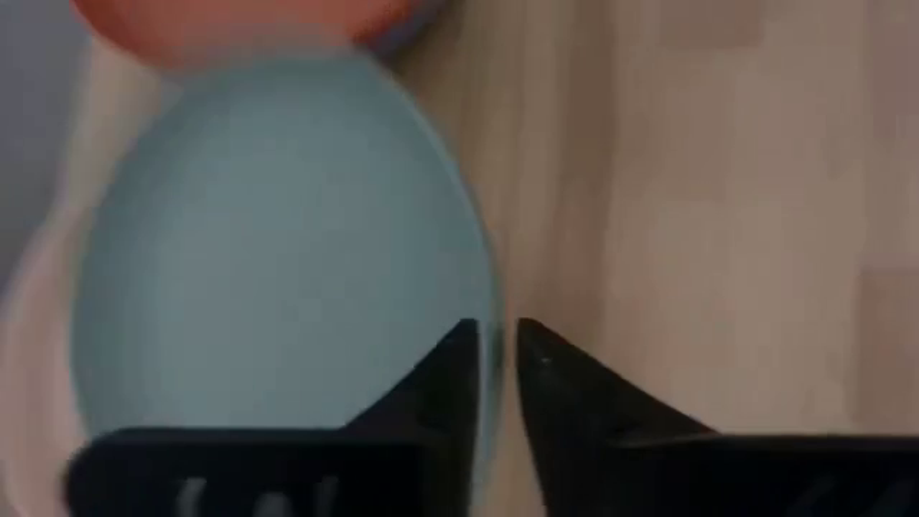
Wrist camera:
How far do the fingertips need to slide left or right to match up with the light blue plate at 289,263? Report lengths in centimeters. 8 left
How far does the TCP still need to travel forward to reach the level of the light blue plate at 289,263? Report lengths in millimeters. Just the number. 70
